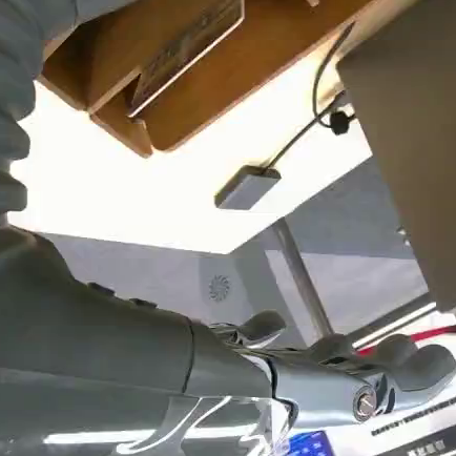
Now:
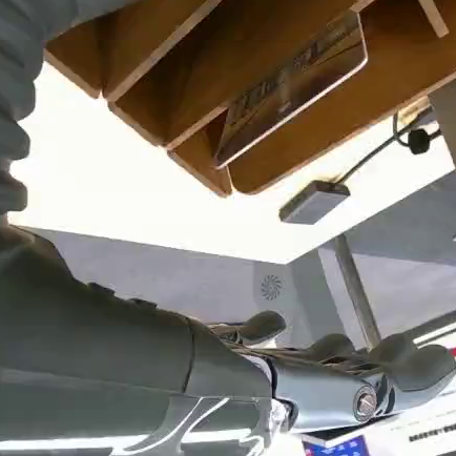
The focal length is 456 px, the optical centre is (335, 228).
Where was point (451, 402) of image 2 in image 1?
hidden
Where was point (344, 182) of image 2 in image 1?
[274, 165]
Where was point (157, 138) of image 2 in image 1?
[78, 102]
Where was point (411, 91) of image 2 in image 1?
[298, 51]
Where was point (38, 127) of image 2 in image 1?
out of view
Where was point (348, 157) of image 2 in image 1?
[274, 142]
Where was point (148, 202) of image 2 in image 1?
[81, 192]
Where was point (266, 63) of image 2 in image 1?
[171, 31]
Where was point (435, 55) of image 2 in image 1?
[312, 20]
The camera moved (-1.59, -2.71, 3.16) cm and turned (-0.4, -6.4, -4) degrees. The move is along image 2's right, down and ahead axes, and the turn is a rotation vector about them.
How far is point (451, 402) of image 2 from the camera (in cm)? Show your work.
Match in image 1: hidden, so can't triangulate
Depth by eye ≈ 608.4 cm
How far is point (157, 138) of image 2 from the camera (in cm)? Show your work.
Match in image 1: (78, 102)
Lens distortion: small
With the camera's turn undone = (78, 102) rotated by (0.4, 6.4, 4) degrees = (150, 90)
Shift in y = 90 - 138 = -48 px
Pixels from centre = 90 - 228 = -138 px
Depth = (focal length × move down - pixels from centre × move ahead) / shift = (456 × (-2.71) - (-138) × 3.16) / (-48) = (-1235.76 - (-436.08)) / (-48) = -799.68 / (-48) = 16.7 cm
